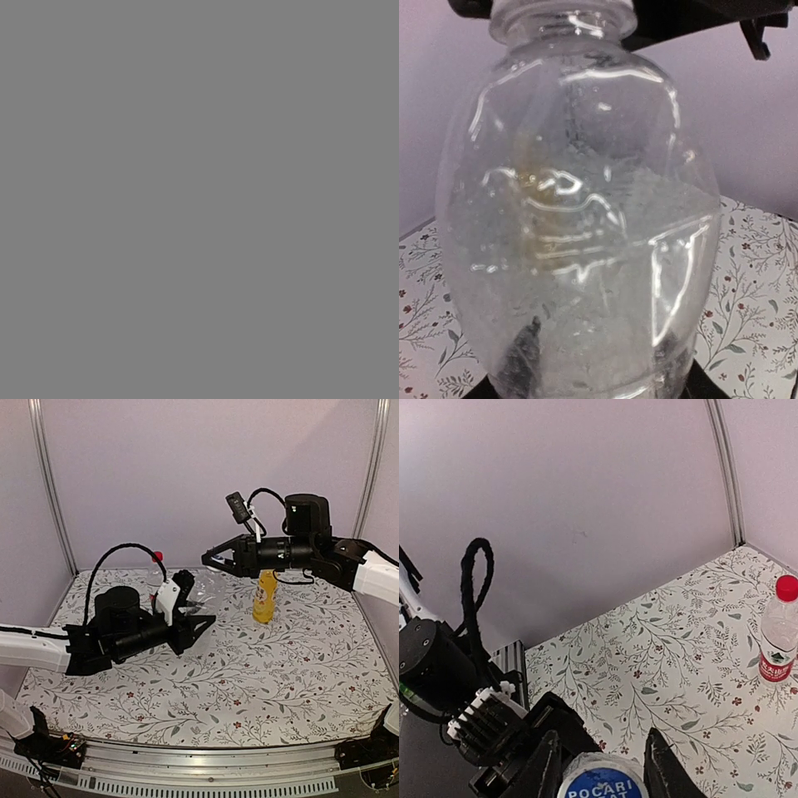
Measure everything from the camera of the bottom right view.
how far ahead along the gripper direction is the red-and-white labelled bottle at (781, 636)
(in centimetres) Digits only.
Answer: 21.2
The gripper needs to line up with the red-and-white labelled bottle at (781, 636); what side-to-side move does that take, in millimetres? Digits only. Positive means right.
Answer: 246
